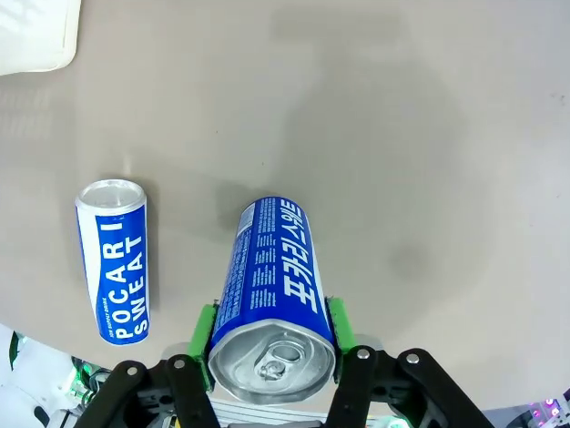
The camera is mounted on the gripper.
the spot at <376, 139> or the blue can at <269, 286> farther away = The spot at <376, 139>
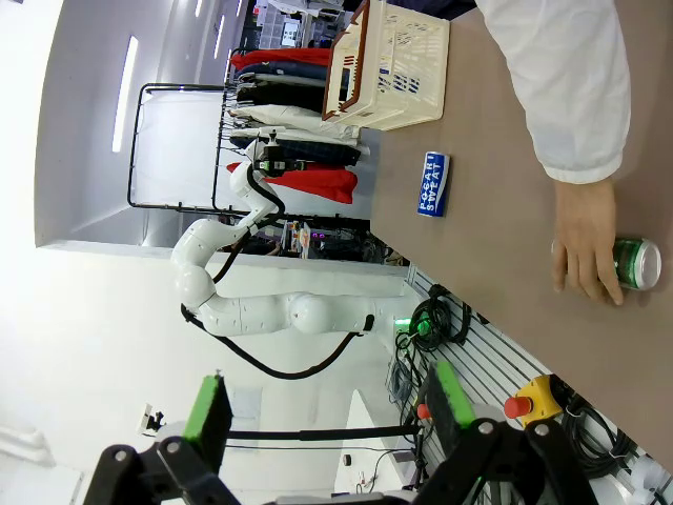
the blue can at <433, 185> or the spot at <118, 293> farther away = The spot at <118, 293>
